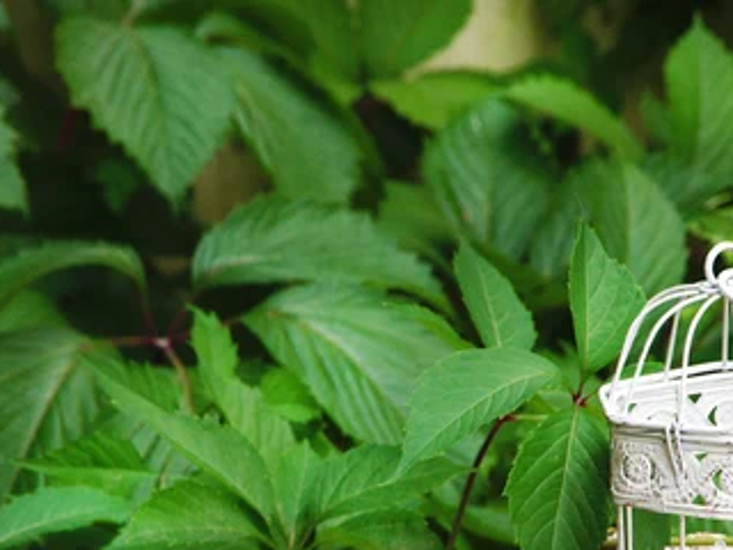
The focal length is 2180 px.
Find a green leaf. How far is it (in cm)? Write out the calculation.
Pixel: (305, 250)
Edge pixels: (202, 239), (424, 264)
Span in pixels = sqrt((424 - 202)^2 + (264 - 239)^2) = 223 px
Actual span ≈ 11.3 cm
Distance from the camera = focal length * actual span / span in pixels = 2180 * 11.3 / 223 = 110.5 cm
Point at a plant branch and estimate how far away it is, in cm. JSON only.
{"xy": [470, 486], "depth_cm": 86.9}
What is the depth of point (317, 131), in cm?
123.9
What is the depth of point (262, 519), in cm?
86.0
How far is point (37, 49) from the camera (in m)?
1.327
